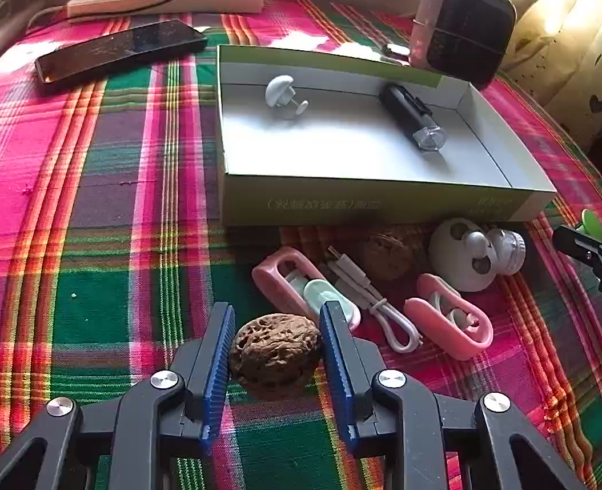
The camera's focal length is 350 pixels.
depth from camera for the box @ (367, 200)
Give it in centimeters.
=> 17.6 centimeters.
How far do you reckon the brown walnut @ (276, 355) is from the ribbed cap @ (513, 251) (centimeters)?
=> 15.9 centimeters.
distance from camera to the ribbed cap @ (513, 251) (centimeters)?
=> 18.2 centimeters.
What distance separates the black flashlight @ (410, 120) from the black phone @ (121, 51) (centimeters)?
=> 25.2 centimeters.
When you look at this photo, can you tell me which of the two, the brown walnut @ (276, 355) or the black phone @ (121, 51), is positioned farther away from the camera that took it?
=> The black phone.
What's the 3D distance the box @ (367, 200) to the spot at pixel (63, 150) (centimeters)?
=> 18.9 centimeters.
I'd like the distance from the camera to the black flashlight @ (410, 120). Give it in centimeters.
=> 25.1 centimeters.
